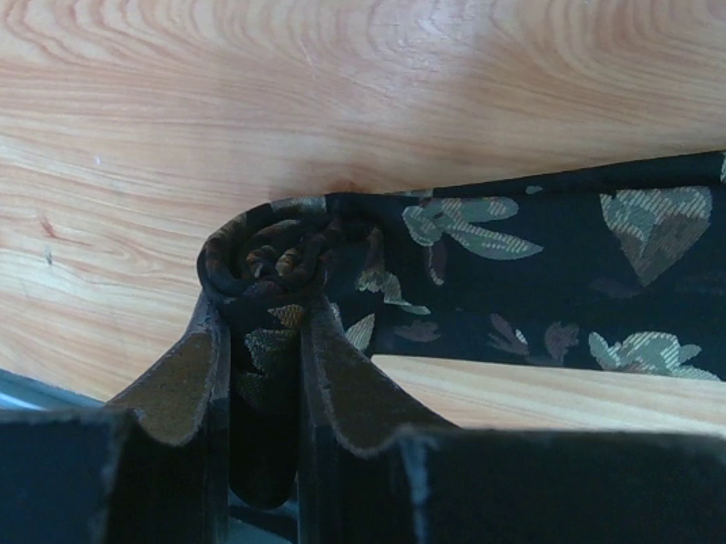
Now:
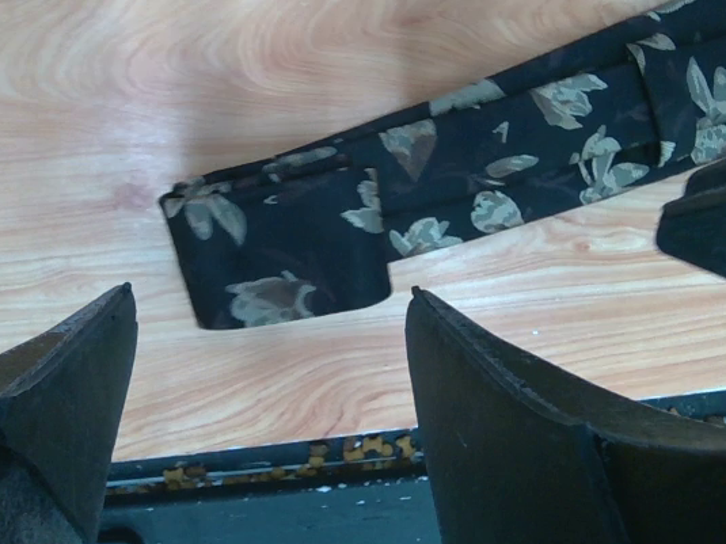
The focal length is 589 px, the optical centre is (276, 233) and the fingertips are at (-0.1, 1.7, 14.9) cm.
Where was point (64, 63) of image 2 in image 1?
[284, 4]
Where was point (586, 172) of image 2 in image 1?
out of view
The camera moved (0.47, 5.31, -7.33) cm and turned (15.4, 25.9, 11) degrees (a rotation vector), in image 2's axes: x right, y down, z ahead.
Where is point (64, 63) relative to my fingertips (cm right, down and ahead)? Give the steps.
In image 1: (284, 4)
Lens distortion: small
With the camera's turn undone = (284, 4) rotated by (-15.4, -25.9, -11) degrees = (-24, 188)
Disparity in y = 188 - 63 = 125 px
Pixels from centre = 188 - 233 = -45 px
Depth = (focal length * move down - pixels from centre * move ahead) / disparity = (589 * 5.31 - (-45) * (-7.33)) / 125 = (3127.59 - 329.85) / 125 = 2797.74 / 125 = 22.4 cm
Right of the camera = (x - centre x) * depth / focal length = (64 - 276) * 22.4 / 589 = -8.1 cm
Down from the camera = (y - centre y) * depth / focal length = (63 - 233) * 22.4 / 589 = -6.5 cm
Offset = (right, down, depth) - fingertips = (-8.1, -6.5, 22.4) - (-0.1, 1.7, 14.9) = (-8.0, -8.2, 7.5) cm
Is that point where the fingertips would close? no
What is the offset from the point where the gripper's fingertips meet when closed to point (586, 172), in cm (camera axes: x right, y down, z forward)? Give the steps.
In image 1: out of view, so can't triangulate
Depth ≈ 23.1 cm
Right of the camera = (x - centre x) * depth / focal length = (586 - 276) * 23.1 / 589 = 12.2 cm
Down from the camera = (y - centre y) * depth / focal length = (172 - 233) * 23.1 / 589 = -2.4 cm
Offset = (right, down, depth) - fingertips = (12.2, -2.4, 23.1) - (-0.1, 1.7, 14.9) = (12.3, -4.1, 8.2) cm
Is that point where the fingertips would close? no
